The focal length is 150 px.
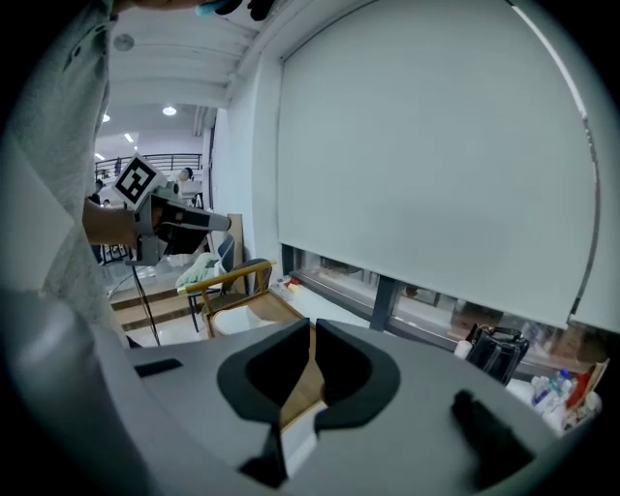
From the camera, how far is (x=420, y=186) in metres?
0.448

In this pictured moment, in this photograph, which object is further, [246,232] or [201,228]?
[246,232]

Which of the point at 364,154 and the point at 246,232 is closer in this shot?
the point at 364,154

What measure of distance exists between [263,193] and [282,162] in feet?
0.949

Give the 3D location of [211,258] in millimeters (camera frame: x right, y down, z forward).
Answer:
(-998, 101, 1272)

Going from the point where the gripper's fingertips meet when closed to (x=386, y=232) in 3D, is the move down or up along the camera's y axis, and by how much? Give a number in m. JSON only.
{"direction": "up", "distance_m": 0.117}

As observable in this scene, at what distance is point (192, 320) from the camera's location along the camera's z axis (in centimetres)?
117.8

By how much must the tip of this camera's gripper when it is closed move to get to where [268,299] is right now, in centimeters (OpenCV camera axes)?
(-18.1, 16.9, 48.4)

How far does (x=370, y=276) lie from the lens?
42.49 inches

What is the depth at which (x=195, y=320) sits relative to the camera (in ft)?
3.458

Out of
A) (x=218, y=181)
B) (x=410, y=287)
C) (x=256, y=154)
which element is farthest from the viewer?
(x=218, y=181)

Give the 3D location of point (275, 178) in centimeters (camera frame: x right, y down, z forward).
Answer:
(-31.0, -57.5, 112.7)

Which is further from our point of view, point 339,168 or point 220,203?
point 220,203

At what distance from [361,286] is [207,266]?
4.397ft

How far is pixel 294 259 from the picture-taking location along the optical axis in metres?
1.414

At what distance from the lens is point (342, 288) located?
1.140 m

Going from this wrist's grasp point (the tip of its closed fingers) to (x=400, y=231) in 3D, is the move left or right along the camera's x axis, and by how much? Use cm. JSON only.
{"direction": "right", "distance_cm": 36.0}

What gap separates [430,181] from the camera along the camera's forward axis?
1.374ft

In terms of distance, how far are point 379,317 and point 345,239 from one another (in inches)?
17.97

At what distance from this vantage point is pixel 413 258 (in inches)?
20.27

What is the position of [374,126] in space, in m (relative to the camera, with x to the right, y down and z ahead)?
(0.273, -0.541, 0.512)

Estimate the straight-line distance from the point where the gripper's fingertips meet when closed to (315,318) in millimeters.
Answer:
864

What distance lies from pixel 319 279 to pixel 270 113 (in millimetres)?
1509

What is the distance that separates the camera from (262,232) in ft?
3.811

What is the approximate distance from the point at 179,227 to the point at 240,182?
1275 millimetres

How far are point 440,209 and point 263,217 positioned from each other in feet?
3.702

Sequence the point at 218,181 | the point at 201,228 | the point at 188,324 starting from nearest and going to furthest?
the point at 201,228 → the point at 188,324 → the point at 218,181
